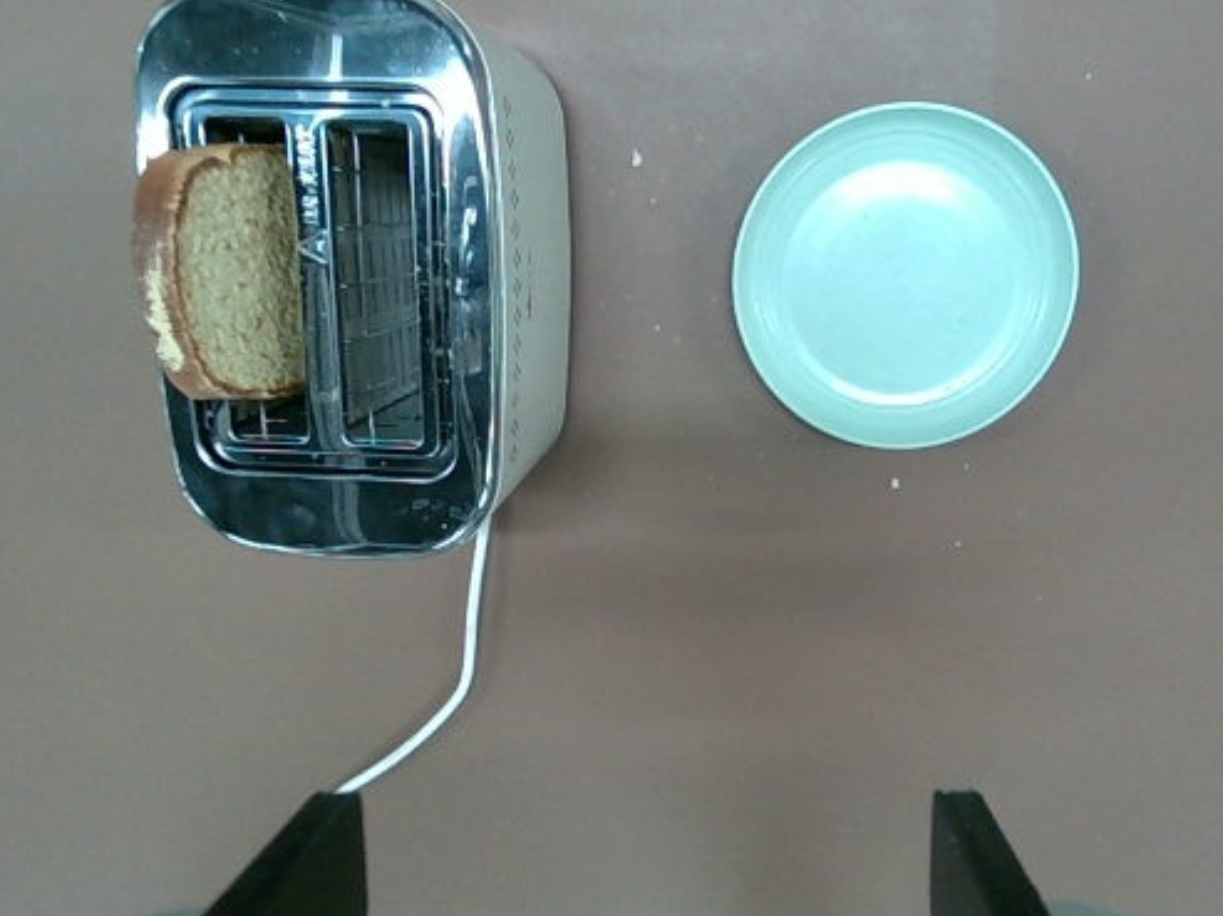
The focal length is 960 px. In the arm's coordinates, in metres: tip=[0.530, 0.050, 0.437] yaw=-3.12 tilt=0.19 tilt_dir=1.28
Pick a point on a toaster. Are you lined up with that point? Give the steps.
Toaster: at (420, 132)
Spot straight below the gripper: (738, 356)
Gap right in the image ≈ -0.123 m
Gap up in the image ≈ 0.126 m
Image right, in the arm's axes = (cos(yaw), sin(yaw)) = (cos(-3.12), sin(-3.12)) = (-1.000, -0.022)
Image up, in the arm's axes = (-sin(yaw), cos(yaw)) = (0.022, -1.000)
Move = gap right × image right + gap up × image up = -0.123 × (-1.000, -0.022) + 0.126 × (0.022, -1.000) = (0.126, -0.123) m
New position = tip + move = (0.530, 0.050) + (0.126, -0.123) = (0.656, -0.073) m
Length of the move = √(0.126² + (-0.123)²) = 0.176 m
Lined up (within 0.02 m)? 0.176 ≥ 0.02, so no
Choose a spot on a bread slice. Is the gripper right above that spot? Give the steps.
Bread slice: at (217, 212)
Spot straight below the gripper: (738, 356)
Gap right in the image ≈ -0.200 m
Gap up in the image ≈ 0.096 m
Image right, in the arm's axes = (cos(yaw), sin(yaw)) = (cos(-3.12), sin(-3.12)) = (-1.000, -0.022)
Image up, in the arm's axes = (-sin(yaw), cos(yaw)) = (0.022, -1.000)
Move = gap right × image right + gap up × image up = -0.200 × (-1.000, -0.022) + 0.096 × (0.022, -1.000) = (0.202, -0.092) m
New position = tip + move = (0.530, 0.050) + (0.202, -0.092) = (0.732, -0.042) m
Length of the move = √(0.202² + (-0.092)²) = 0.222 m
Lined up (within 0.02 m)? 0.222 ≥ 0.02, so no
